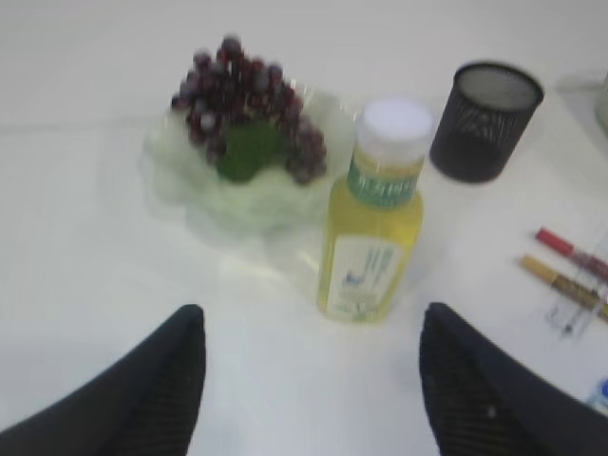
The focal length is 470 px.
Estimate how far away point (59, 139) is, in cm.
50.7
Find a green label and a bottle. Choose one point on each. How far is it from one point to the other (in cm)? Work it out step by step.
Green label: pixel (376, 190), depth ≈ 26.4 cm
Bottle: pixel (374, 214), depth ≈ 27.6 cm
Offset in the image plane ≈ 1.4 cm
Depth offset = 27.6 − 26.4 = 1.2 cm
Distance = √(offset in the image plane² + depth offset²) = √(1.4² + 1.2²) = 1.8 cm
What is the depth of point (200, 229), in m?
0.437
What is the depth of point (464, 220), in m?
0.460
